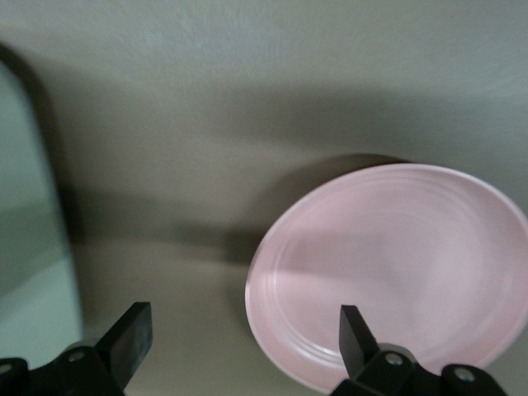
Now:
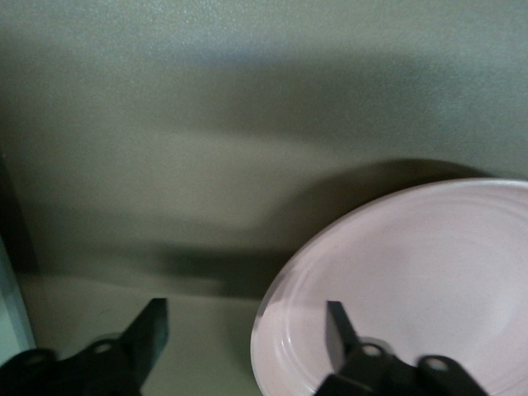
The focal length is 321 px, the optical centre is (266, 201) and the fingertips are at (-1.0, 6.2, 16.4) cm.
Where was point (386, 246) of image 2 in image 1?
[343, 219]
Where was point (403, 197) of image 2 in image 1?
[348, 179]
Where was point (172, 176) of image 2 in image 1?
[186, 169]
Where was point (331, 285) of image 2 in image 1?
[306, 252]
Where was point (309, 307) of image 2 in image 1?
[291, 271]
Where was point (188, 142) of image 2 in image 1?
[198, 145]
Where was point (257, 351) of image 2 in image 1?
[252, 310]
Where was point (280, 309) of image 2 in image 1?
[268, 272]
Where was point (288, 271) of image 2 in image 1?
[270, 241]
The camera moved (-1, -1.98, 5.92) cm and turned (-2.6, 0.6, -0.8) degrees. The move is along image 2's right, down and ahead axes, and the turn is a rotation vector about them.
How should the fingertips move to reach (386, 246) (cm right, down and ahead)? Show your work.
Match in image 1: (343, 219)
Lens distortion: small
Without the rotation = (343, 219) rotated by (2.6, -0.6, 0.8) degrees = (339, 205)
Shift in x = 339 − 386 = -47 px
Pixels from centre = 339 − 266 = 73 px
Depth = (focal length × move right − pixels from centre × move ahead) / shift = (321 × (-1) − 73 × 5.92) / (-47) = (-321 − 432.16) / (-47) = -753.16 / (-47) = 16.0 cm
Right of the camera = (x − centre x) × depth / focal length = (386 − 266) × 16.0 / 321 = 6.0 cm
Down from the camera = (y − centre y) × depth / focal length = (246 − 201) × 16.0 / 321 = 2.2 cm
From the fingertips = (right, down, depth) − fingertips = (6.0, 2.2, 16.0) − (-1.0, 6.2, 16.4) = (7.0, -4.0, -0.4) cm
Would closing now pinch that exact spot? no
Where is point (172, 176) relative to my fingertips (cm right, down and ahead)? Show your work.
Match in image 1: (186, 169)
Lens distortion: small
Without the rotation = (186, 169) rotated by (2.6, -0.6, 0.8) degrees = (183, 153)
Shift in y = 153 − 176 = -23 px
Pixels from centre = 153 − 201 = -48 px
Depth = (focal length × move down − pixels from centre × move ahead) / shift = (321 × (-1.98) − (-48) × 5.92) / (-23) = (-635.58 − (-284.16)) / (-23) = -351.42 / (-23) = 15.3 cm
Right of the camera = (x − centre x) × depth / focal length = (172 − 266) × 15.3 / 321 = -4.5 cm
Down from the camera = (y − centre y) × depth / focal length = (176 − 201) × 15.3 / 321 = -1.2 cm
From the fingertips = (right, down, depth) − fingertips = (-4.5, -1.2, 15.3) − (-1.0, 6.2, 16.4) = (-3.5, -7.4, -1.1) cm
Would closing now pinch that exact spot? no
